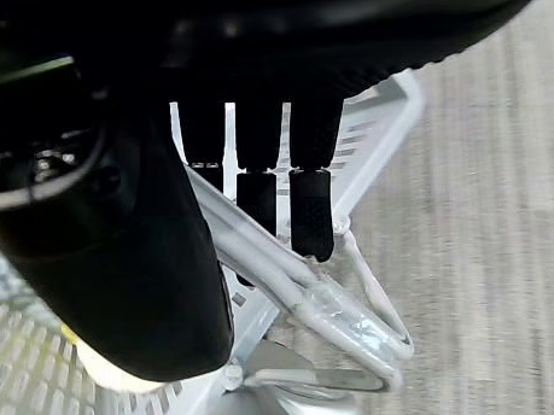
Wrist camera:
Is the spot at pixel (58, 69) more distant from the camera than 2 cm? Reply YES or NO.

YES

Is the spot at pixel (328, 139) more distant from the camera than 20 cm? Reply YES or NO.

NO

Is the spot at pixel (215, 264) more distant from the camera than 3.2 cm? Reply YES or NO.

YES

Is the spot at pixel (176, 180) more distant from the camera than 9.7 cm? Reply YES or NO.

NO

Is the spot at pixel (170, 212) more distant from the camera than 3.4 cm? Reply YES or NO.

YES

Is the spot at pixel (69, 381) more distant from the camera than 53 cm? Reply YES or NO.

NO

